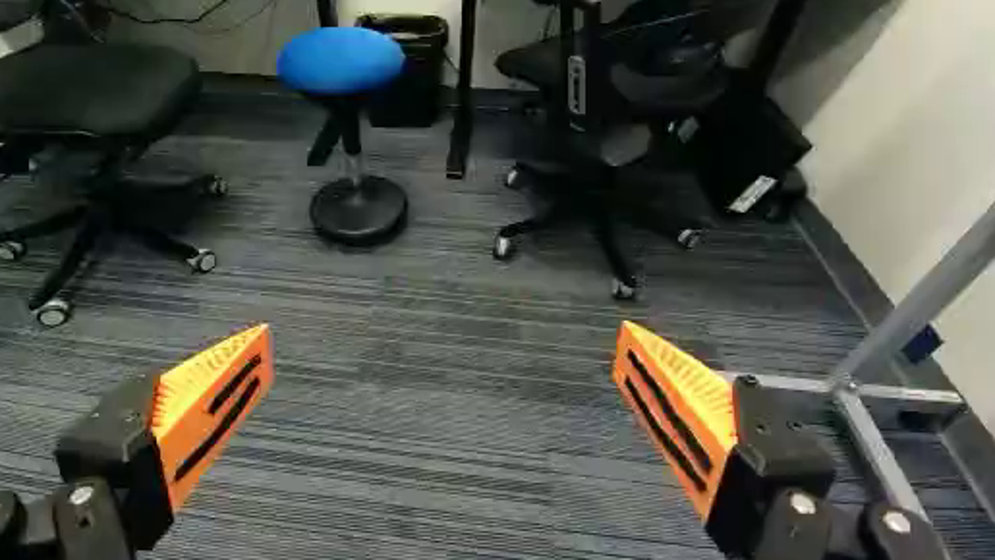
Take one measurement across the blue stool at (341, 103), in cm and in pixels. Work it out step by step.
True size ≈ 59.5 cm
Endpoints: (340, 27), (345, 241)
Apparent size = √((345 − 340)² + (241 − 27)²) = 214 px
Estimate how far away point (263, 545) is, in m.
0.851
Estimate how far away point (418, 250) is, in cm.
145.0
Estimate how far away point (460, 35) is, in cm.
181.2
